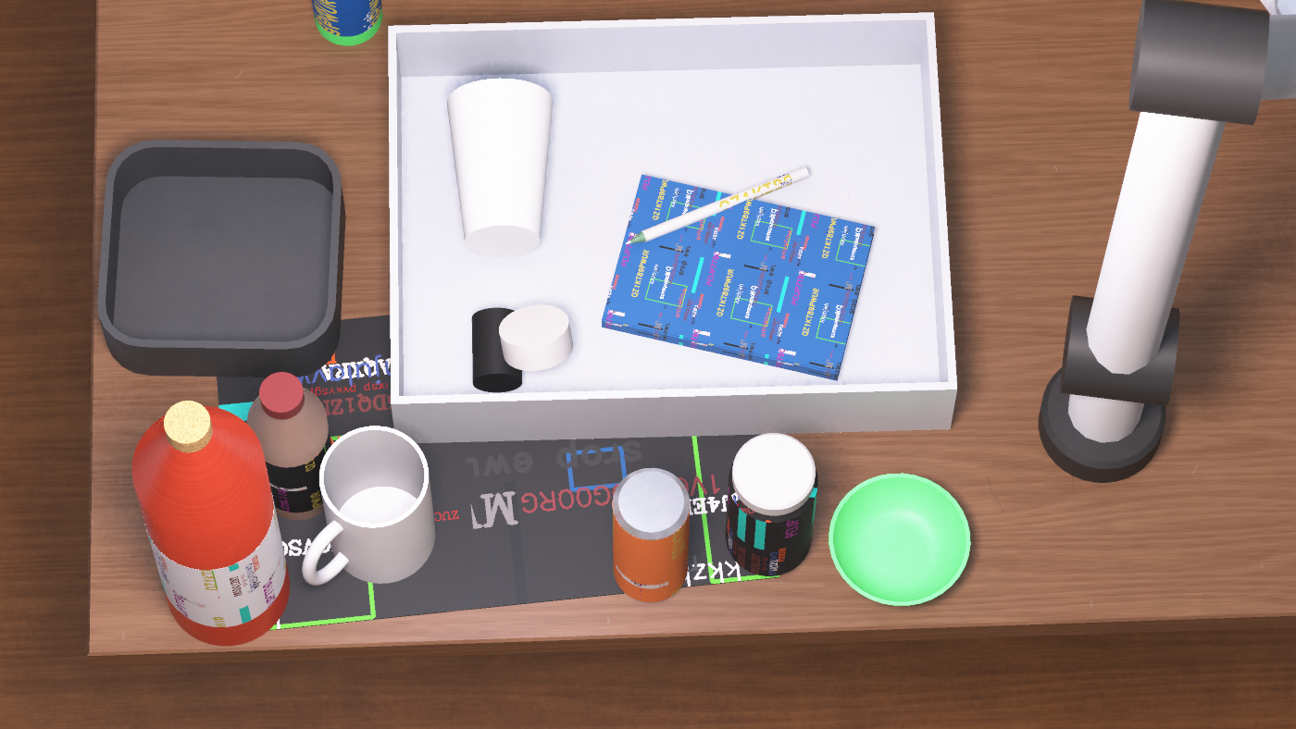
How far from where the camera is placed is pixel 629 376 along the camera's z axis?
3.155 meters

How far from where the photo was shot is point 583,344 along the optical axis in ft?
10.383

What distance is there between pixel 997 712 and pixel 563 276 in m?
0.762

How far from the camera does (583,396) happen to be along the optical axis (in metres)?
3.071

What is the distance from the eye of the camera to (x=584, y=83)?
3248mm

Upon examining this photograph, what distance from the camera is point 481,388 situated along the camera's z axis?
10.306ft

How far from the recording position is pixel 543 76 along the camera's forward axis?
3.250 meters

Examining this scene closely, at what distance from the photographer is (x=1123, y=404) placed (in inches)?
119.68

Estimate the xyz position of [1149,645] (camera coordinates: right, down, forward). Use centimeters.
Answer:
(43.5, 24.4, 377.3)

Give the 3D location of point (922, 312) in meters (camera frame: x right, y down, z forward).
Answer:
(0.200, -0.038, 3.176)

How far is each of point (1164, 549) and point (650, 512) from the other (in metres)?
0.392

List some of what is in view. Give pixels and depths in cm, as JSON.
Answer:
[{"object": "bowl", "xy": [899, 539], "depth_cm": 310.7}, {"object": "can", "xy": [651, 535], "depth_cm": 296.9}]

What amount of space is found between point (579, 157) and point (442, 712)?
704mm

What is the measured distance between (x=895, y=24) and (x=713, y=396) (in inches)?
12.90

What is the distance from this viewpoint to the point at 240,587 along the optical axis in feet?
9.771
